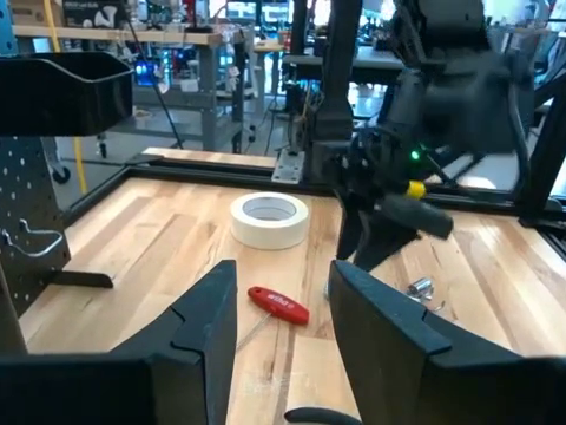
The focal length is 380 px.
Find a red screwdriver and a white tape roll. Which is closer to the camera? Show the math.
Red screwdriver: at (281, 307), depth ≈ 41.8 cm
White tape roll: at (263, 210), depth ≈ 59.9 cm
Compare the depths: 41.8 < 59.9
Answer: red screwdriver
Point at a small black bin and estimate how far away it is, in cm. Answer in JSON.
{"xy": [43, 93], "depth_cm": 26.9}
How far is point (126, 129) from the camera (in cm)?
279.3
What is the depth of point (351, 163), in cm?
35.5
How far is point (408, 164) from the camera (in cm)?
35.0
